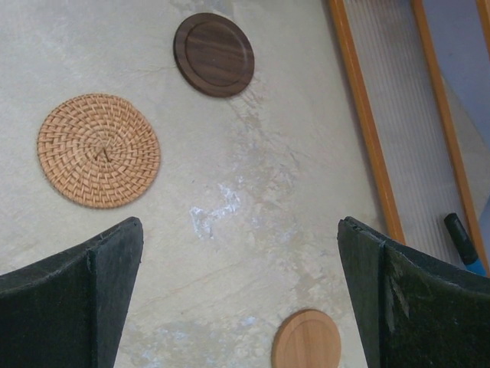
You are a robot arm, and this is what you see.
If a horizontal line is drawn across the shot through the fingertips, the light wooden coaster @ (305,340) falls below it.
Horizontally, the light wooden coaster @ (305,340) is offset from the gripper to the right.
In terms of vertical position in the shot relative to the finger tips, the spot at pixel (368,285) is further down.
